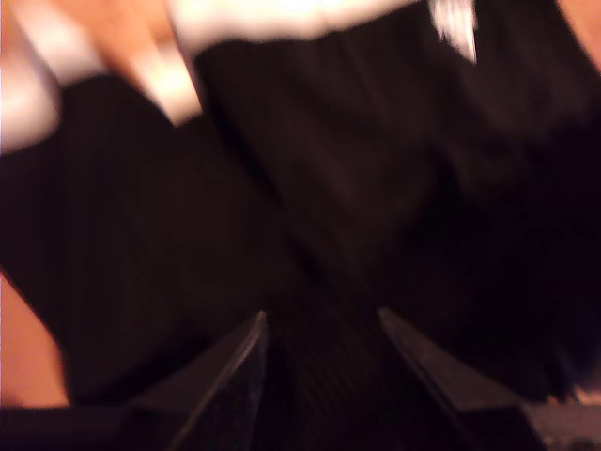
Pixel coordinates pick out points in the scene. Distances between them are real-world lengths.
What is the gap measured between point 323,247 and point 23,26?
20.9 cm

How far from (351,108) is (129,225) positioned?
6.09 inches

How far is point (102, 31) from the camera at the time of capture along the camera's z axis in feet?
0.814

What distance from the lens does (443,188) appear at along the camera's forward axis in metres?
0.280

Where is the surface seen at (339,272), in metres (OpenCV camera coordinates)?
(0.016, 0.022, 0.243)

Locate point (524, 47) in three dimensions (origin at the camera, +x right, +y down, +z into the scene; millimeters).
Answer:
(172, -151, 344)

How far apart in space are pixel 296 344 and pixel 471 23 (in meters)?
0.282

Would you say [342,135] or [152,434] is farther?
[342,135]

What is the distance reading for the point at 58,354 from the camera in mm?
203

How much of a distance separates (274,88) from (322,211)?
0.085 m

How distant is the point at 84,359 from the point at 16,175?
0.099 m

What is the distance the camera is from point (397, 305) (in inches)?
9.69

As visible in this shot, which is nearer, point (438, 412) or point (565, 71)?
point (438, 412)

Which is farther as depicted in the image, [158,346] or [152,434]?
[158,346]

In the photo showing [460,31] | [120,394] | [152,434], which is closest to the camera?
[152,434]

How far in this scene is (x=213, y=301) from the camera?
8.77 inches

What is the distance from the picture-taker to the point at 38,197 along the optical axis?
21.6 cm

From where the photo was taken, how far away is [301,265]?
9.39 inches

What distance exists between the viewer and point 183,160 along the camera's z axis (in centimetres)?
24.0

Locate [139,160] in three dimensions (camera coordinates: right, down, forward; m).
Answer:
(-0.094, -0.041, 0.234)

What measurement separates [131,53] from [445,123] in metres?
0.206

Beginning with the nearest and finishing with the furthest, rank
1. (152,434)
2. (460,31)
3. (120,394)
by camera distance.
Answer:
1. (152,434)
2. (120,394)
3. (460,31)

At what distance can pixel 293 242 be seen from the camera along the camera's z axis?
24.1 cm
